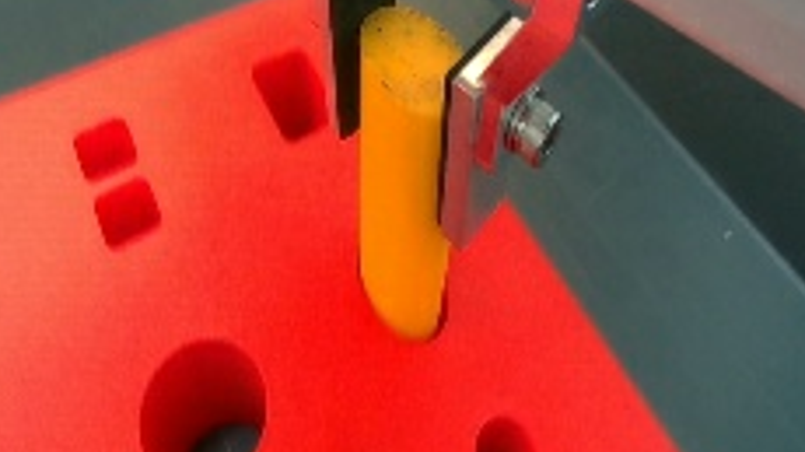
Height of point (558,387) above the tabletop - 1.9 inches
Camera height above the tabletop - 7.9 inches
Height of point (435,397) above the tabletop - 2.0 inches
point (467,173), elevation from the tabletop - 4.4 inches
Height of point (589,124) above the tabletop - 0.0 inches
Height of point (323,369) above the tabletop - 2.0 inches
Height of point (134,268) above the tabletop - 2.0 inches
